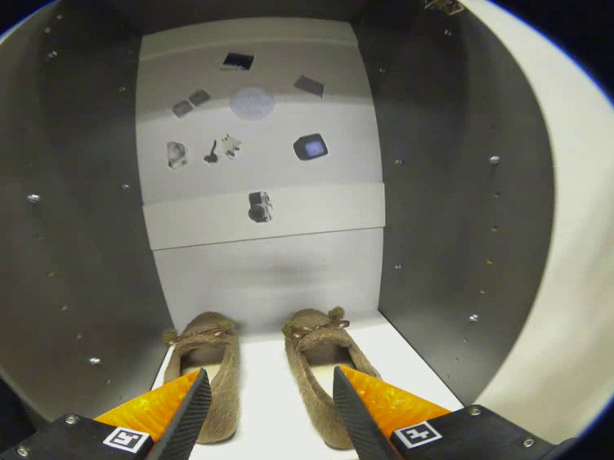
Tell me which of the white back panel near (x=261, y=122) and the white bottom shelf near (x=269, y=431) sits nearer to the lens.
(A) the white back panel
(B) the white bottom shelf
B
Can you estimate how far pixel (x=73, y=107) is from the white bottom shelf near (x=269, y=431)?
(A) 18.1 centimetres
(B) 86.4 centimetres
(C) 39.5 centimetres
C
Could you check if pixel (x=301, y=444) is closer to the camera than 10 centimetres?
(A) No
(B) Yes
A
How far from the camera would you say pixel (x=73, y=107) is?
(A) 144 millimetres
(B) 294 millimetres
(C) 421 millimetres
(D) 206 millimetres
A
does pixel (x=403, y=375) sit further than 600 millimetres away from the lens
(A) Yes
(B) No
B
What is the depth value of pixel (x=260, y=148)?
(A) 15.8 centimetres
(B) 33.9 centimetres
B
